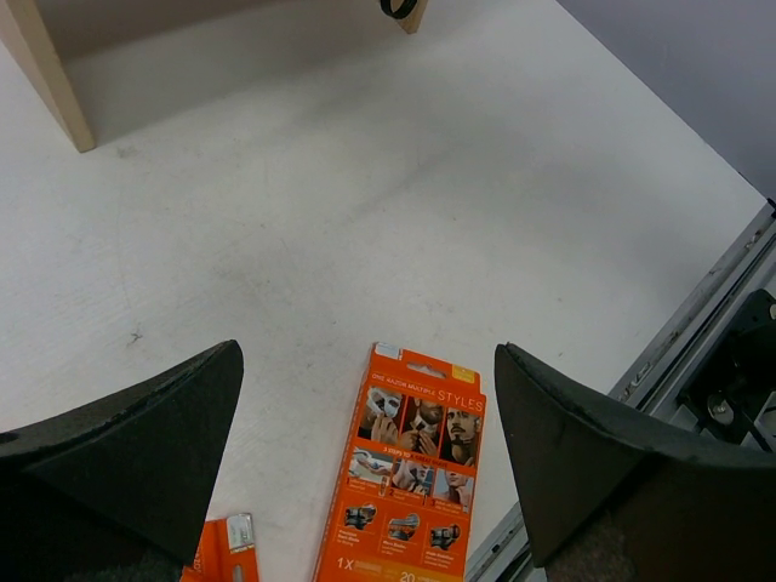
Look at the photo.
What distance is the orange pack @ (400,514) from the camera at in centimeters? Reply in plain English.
Roughly 33.1 centimetres from the viewpoint.
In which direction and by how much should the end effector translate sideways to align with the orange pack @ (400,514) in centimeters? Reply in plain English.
Something like 1.5 centimetres to the right.
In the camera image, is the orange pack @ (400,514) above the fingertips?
No.
